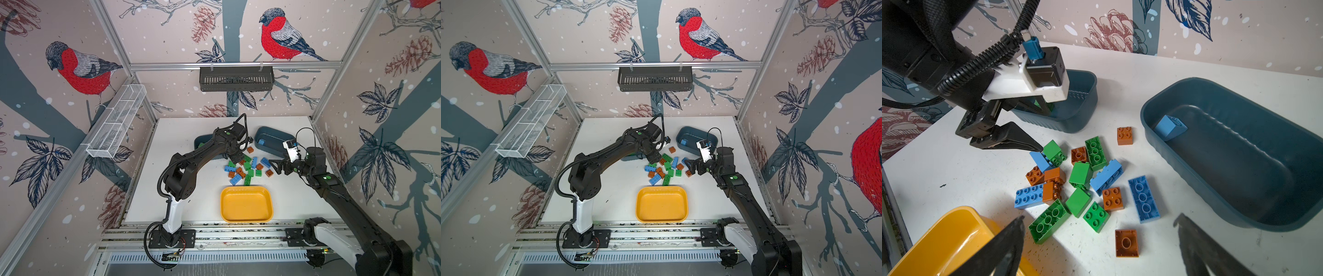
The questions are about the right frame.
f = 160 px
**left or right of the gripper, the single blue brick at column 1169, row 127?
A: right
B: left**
A

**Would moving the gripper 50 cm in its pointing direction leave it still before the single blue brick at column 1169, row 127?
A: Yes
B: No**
B

